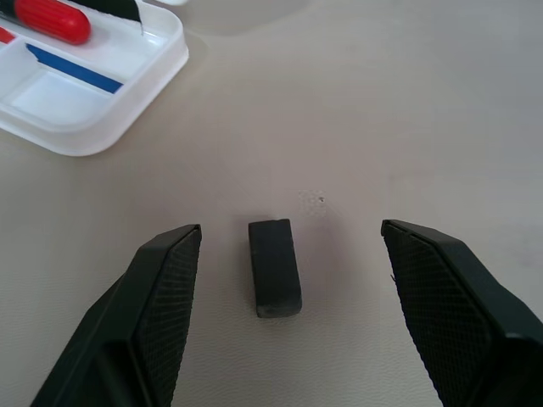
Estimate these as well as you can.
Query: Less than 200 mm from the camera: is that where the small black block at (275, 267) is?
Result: Yes
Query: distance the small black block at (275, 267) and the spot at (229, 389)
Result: Roughly 42 mm
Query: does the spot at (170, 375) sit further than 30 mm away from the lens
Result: Yes
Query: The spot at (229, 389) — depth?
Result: Roughly 110 mm
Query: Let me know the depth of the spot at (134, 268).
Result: Roughly 68 mm
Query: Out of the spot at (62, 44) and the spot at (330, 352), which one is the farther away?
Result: The spot at (62, 44)
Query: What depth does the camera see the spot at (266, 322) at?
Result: Roughly 121 mm
